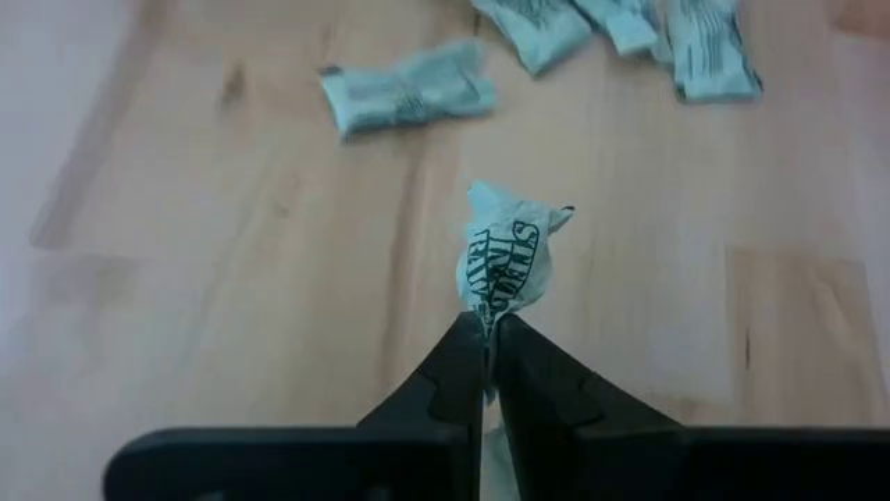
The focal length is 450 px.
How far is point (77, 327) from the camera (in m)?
0.132
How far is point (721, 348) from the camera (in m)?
0.130
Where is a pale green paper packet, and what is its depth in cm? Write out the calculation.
Pixel: (434, 88)
Edges: (331, 106), (480, 75)
Apparent size = √((480 − 331)² + (106 − 75)²) = 152 px
Physical size ≈ 5.2 cm
Distance from the camera = focal length × physical size ÷ apparent size = 450 × 5.2 ÷ 152 = 15.4 cm
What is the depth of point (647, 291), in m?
0.136
